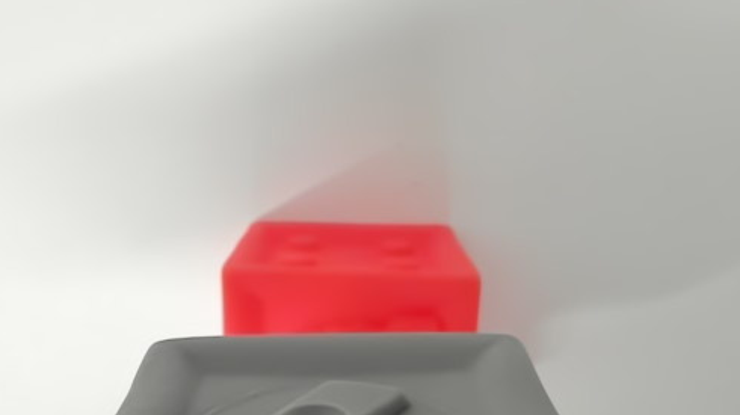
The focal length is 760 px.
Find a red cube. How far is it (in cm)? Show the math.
Pixel: (293, 275)
Opposite edges: (222, 278), (477, 275)
Size in pixels = sqrt((477 - 222)^2 + (278 - 275)^2) = 255 px
True size ≈ 5.3 cm
Distance from the camera = focal length * true size / size in pixels = 760 * 5.3 / 255 = 15.8 cm
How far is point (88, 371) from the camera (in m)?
0.221
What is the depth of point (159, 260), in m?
0.211
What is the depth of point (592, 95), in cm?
19.7
